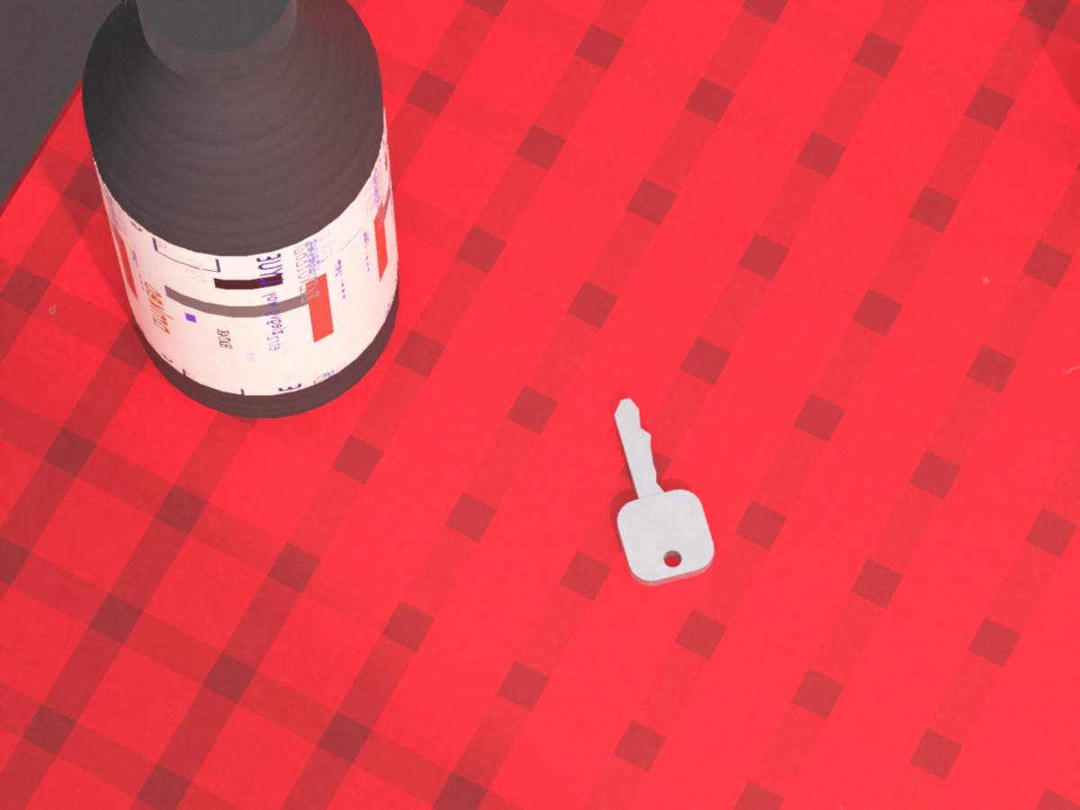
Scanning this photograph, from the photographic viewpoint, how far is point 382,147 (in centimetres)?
85.4

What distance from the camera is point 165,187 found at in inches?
32.46

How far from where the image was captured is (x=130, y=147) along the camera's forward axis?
824 mm

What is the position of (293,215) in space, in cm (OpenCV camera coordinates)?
(-4.9, -3.7, 83.0)

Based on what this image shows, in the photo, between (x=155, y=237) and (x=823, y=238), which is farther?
(x=823, y=238)

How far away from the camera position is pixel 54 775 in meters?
0.902

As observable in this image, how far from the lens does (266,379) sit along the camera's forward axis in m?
0.907

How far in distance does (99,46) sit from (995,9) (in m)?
0.233

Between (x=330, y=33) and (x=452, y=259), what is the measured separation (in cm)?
12.8

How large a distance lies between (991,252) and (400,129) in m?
0.137

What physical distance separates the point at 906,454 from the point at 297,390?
0.135m

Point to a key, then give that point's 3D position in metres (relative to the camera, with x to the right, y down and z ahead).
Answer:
[658, 515], at (0.026, 0.024, 0.918)

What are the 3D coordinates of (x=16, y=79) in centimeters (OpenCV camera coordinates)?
(-16.7, -10.4, 134.2)

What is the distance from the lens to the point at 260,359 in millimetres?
896

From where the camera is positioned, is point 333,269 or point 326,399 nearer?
point 333,269

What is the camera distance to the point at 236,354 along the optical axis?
89.3cm

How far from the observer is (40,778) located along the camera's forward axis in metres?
0.901
